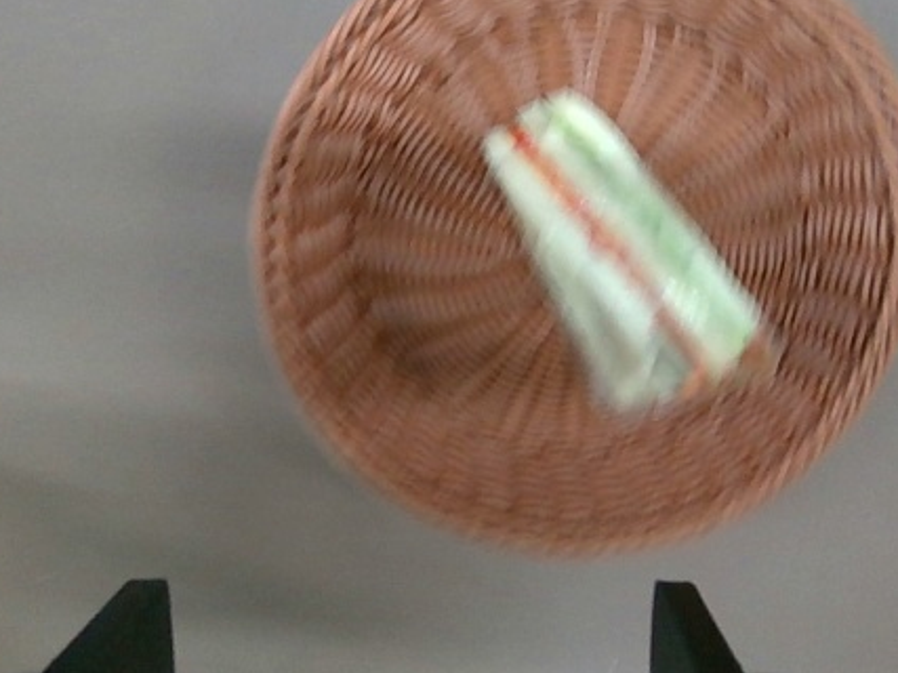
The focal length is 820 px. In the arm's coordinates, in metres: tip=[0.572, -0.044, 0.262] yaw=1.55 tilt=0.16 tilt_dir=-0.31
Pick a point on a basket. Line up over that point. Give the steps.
Basket: at (423, 350)
Where the gripper would land: (474, 274)
Gap right in the picture ≈ -0.027 m
Gap up in the picture ≈ -0.041 m
Picture right, in the arm's axes = (cos(yaw), sin(yaw)) = (cos(1.55), sin(1.55)) = (0.021, 1.000)
Picture up, in the arm's axes = (-sin(yaw), cos(yaw)) = (-1.000, 0.021)
Move = gap right * picture right + gap up * picture up = -0.027 * (0.021, 1.000) + (-0.041) * (-1.000, 0.021) = (0.040, -0.028) m
New position = tip + move = (0.572, -0.044) + (0.040, -0.028) = (0.612, -0.072) m
Length of the move = sqrt(0.040^2 + (-0.028)^2) = 0.049 m
Lined up already (within 0.02 m)? 0.049 >= 0.02, so no
